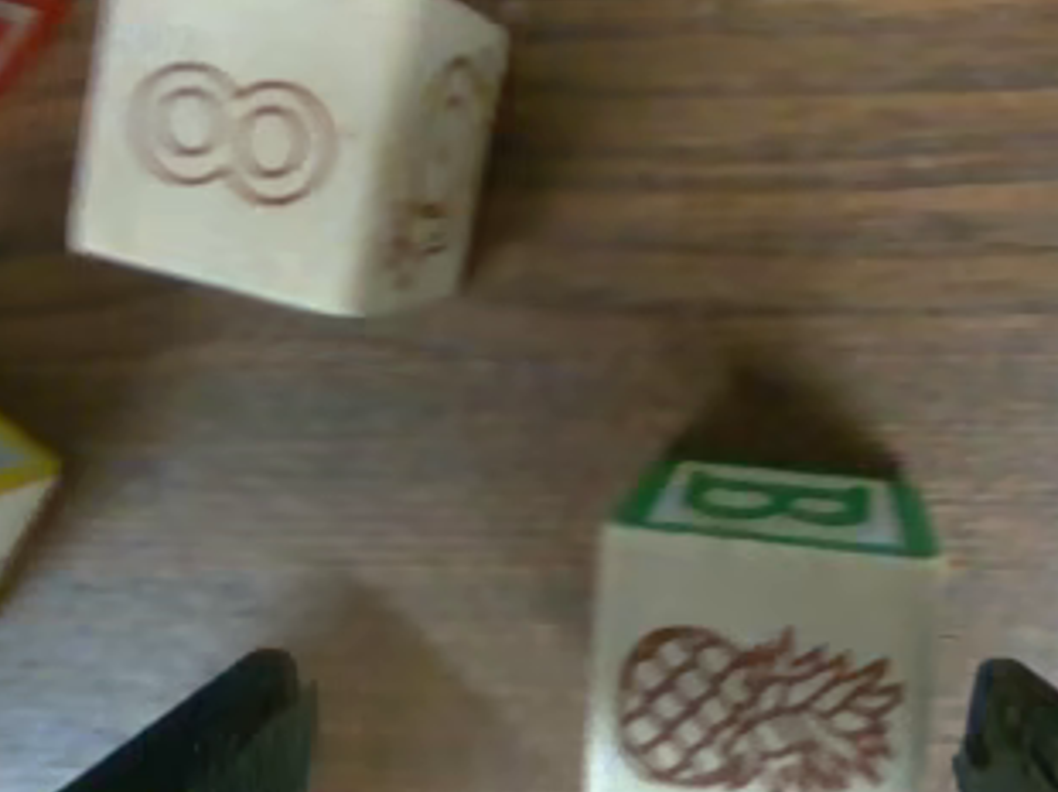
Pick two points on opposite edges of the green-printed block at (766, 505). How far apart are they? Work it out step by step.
Actual span ≈ 2.9 cm
Edge pixels: (636, 491), (931, 523)
Span in the image = √((931 - 636)² + (523 - 491)²) = 297 px
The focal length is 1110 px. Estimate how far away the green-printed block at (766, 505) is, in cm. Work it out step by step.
Depth = focal length · actual span / span in the image = 1110 · 2.9 / 297 = 10.8 cm
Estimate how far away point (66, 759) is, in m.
0.145
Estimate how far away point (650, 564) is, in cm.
9.7
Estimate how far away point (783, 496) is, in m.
0.113
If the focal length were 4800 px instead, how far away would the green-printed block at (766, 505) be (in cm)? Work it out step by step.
Depth = focal length · actual span / span in the image = 4800 · 2.9 / 297 = 46.9 cm
